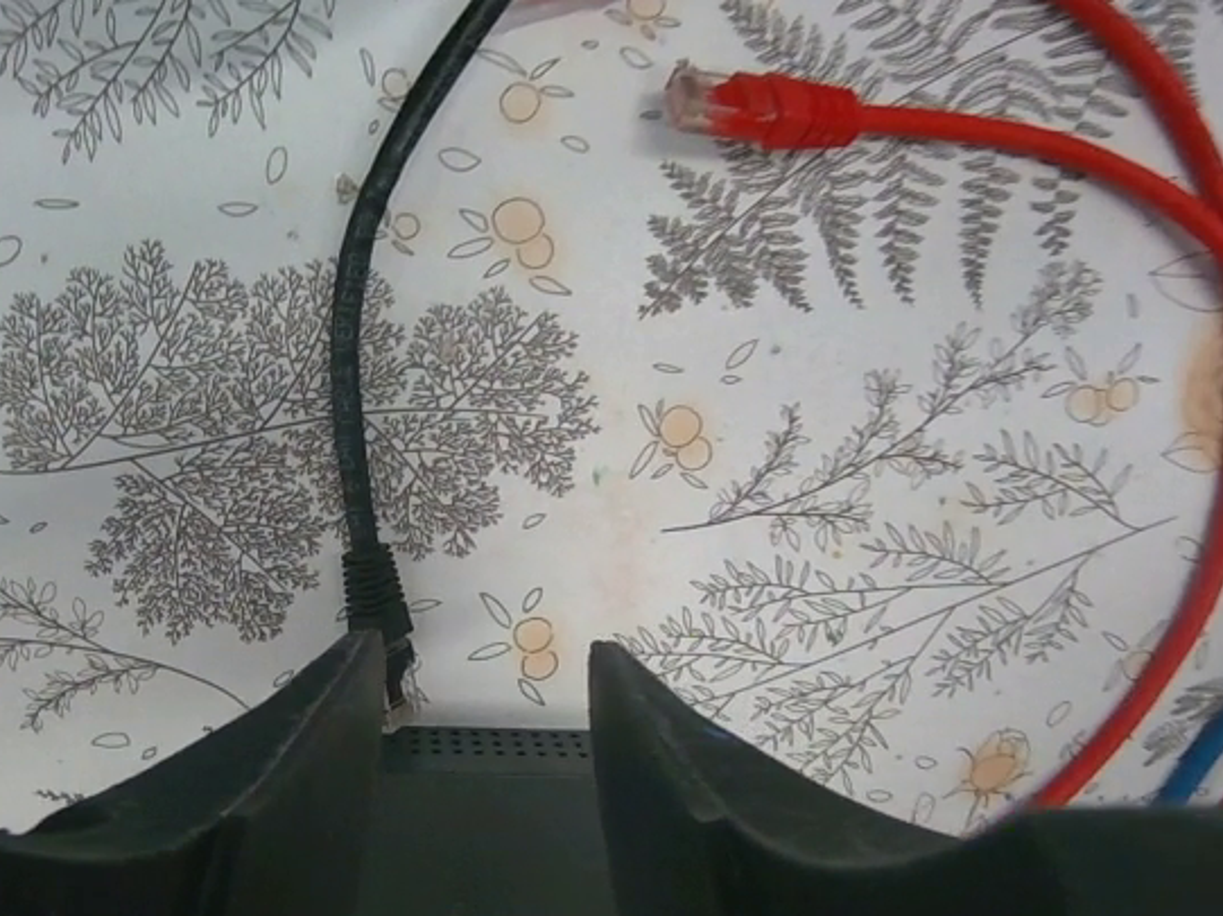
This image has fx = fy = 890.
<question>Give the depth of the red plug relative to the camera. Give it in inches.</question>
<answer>Roughly 7.2 in.</answer>
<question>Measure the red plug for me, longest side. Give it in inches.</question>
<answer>Roughly 1.6 in.</answer>
